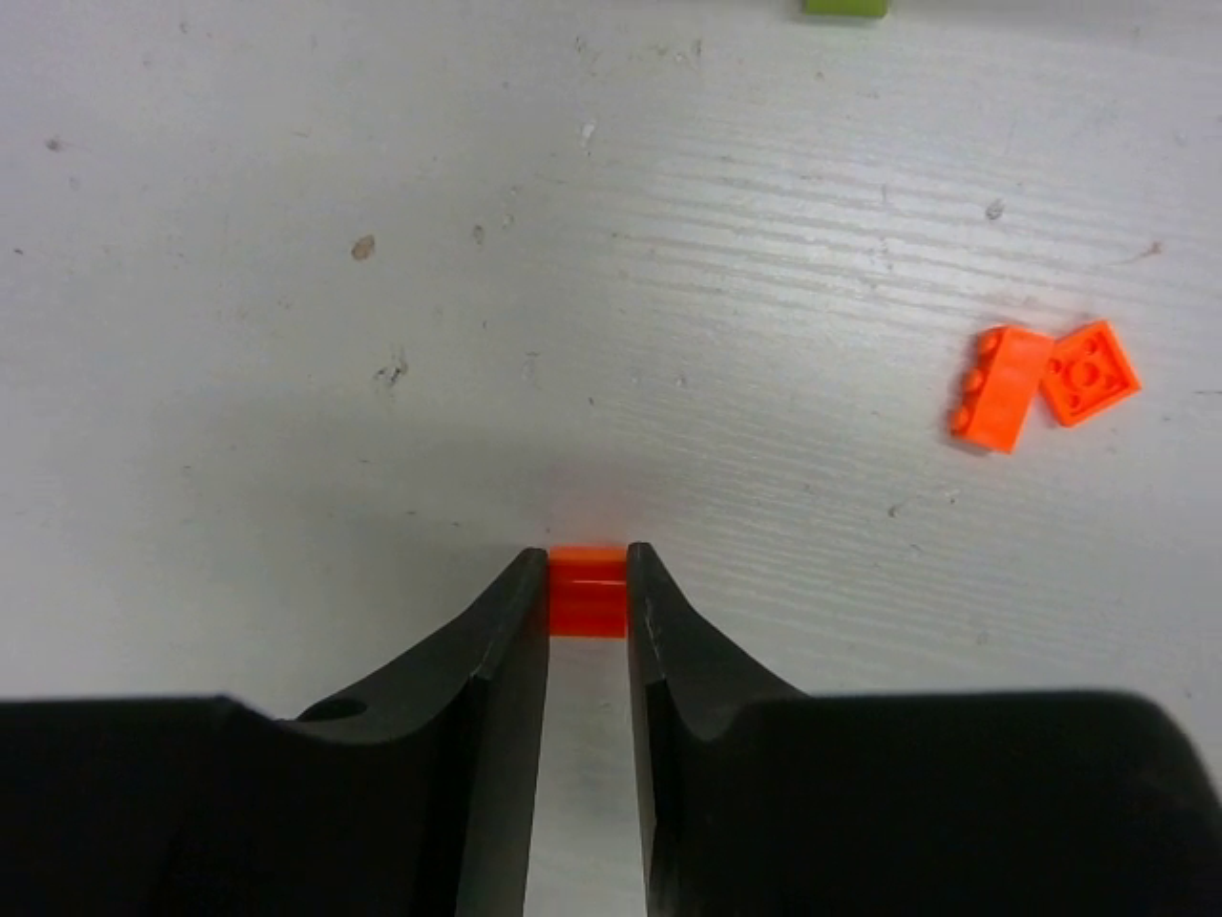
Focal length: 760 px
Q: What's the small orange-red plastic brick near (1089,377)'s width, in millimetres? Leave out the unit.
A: 17
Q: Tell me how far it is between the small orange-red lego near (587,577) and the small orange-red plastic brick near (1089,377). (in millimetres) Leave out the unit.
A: 108
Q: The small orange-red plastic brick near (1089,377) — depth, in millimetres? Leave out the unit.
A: 150
